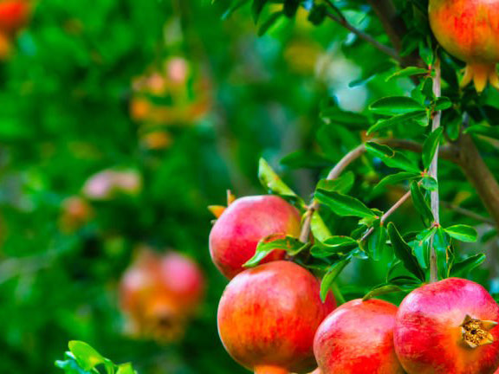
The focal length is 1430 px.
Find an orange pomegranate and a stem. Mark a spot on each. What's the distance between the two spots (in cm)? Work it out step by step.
Orange pomegranate: pixel (271, 326), depth ~ 92.4 cm
Stem: pixel (434, 175), depth ~ 93.1 cm
Gap across the image ~ 14.5 cm
Depth gap = 93.1 - 92.4 = 0.7 cm
Straight-line distance = sqrt(gap across the image**2 + depth gap**2) = sqrt(14.5**2 + 0.7**2) = 14.5 cm
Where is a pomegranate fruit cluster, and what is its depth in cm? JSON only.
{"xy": [366, 335], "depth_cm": 88.5}
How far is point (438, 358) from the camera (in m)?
0.85
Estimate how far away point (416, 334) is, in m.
0.85
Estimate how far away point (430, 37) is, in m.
1.03
